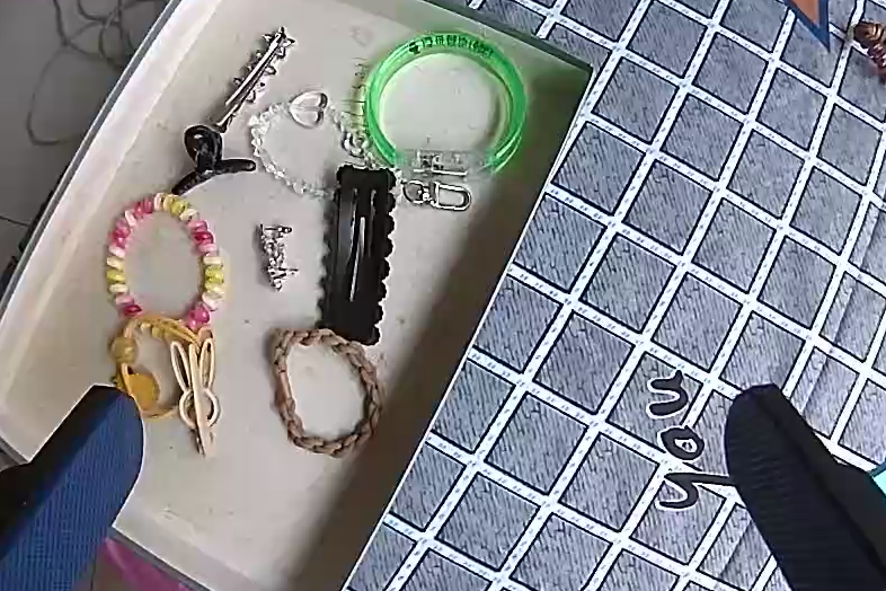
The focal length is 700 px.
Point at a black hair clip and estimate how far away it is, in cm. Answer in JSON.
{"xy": [359, 237], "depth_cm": 32.2}
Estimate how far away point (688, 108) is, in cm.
34.3
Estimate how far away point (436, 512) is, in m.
0.30
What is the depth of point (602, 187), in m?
0.33
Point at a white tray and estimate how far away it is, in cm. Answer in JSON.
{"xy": [265, 522], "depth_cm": 29.5}
